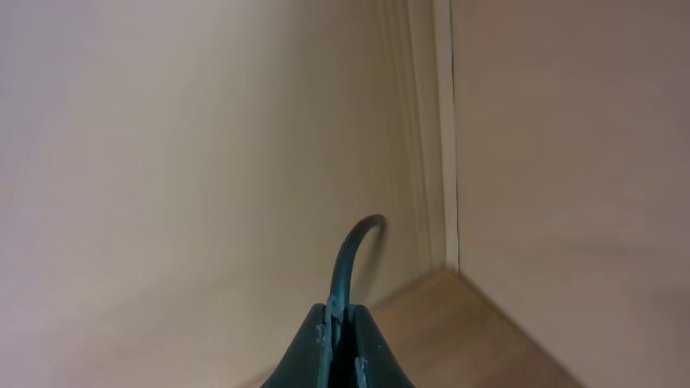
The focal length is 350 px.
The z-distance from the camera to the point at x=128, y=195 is 0.363 metres.
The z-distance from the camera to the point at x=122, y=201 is 0.363 metres.
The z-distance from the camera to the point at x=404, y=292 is 0.659 metres.
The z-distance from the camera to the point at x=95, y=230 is 0.363 metres.
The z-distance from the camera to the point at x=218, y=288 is 0.467 metres.
